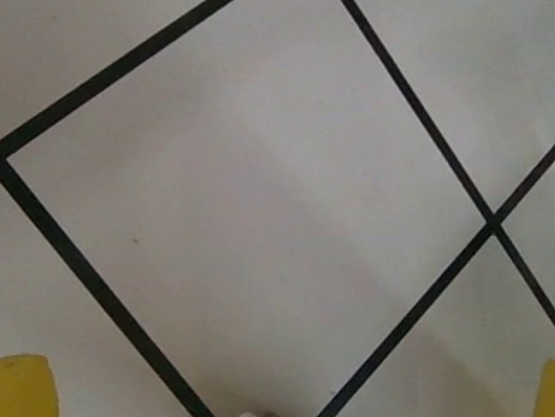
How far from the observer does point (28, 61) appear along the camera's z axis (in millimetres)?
148

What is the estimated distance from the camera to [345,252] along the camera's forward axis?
183mm

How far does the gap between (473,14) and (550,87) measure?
38 millimetres

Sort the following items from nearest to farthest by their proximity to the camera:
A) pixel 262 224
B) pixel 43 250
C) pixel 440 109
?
pixel 43 250 < pixel 262 224 < pixel 440 109

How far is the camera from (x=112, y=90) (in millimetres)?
156

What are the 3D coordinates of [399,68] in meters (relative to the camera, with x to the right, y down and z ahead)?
(0.035, -0.041, 0.193)

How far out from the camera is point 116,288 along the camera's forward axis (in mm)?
156

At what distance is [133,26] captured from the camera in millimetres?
159

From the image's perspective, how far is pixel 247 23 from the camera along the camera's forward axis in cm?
17.2

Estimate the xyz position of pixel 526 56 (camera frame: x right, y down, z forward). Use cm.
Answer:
(8.1, -5.0, 21.6)

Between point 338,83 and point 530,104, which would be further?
point 530,104

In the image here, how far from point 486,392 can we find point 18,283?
13.4 centimetres

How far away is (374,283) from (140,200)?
0.068 m

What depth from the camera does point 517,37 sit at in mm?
215

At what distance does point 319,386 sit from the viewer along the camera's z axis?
17.8 centimetres

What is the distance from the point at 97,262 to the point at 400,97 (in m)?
0.096

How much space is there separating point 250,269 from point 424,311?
0.181 ft

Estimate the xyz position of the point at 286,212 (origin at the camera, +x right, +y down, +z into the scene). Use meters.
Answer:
(0.002, 0.001, 0.176)

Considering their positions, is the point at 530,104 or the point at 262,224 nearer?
the point at 262,224

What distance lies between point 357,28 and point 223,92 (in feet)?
0.150

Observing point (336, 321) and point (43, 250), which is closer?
point (43, 250)

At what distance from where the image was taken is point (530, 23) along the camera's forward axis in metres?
0.218

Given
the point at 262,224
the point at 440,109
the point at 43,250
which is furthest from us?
the point at 440,109
